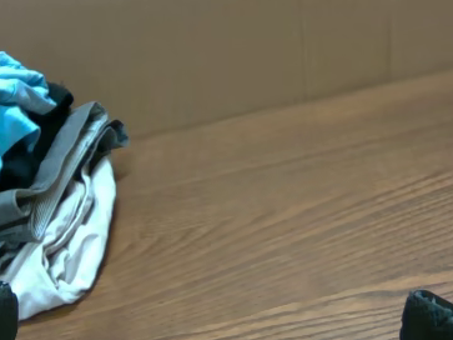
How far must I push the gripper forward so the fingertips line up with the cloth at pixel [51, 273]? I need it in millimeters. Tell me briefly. The cloth at pixel [51, 273] is 198 mm ahead.
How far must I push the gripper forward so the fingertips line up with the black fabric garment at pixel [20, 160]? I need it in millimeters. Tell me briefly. The black fabric garment at pixel [20, 160] is 249 mm ahead.
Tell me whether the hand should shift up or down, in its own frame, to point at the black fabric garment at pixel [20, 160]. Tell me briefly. It's down.
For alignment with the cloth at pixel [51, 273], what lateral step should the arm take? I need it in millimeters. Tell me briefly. Just about 138 mm left.
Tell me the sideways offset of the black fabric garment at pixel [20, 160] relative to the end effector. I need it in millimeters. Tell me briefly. Probably 169 mm left.
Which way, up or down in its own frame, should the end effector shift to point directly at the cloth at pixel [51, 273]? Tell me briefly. Move the gripper down.
